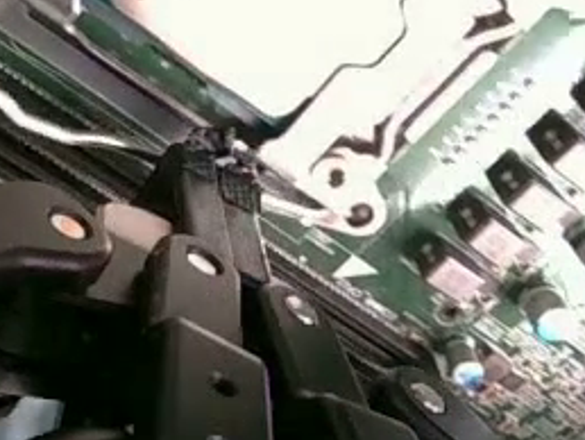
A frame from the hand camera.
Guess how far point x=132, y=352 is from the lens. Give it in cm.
10
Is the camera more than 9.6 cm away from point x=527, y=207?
yes
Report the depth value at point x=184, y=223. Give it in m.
0.14
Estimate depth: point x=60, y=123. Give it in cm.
16
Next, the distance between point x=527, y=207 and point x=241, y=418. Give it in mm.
99
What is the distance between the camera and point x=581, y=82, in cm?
17
